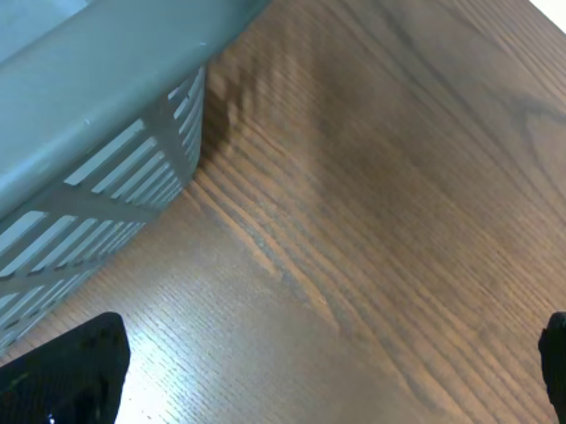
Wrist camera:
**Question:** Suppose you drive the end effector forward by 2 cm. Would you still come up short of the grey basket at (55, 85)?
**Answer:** no

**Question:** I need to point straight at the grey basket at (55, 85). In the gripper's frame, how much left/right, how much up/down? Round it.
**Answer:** Go 0.05 m left and 0.05 m up.

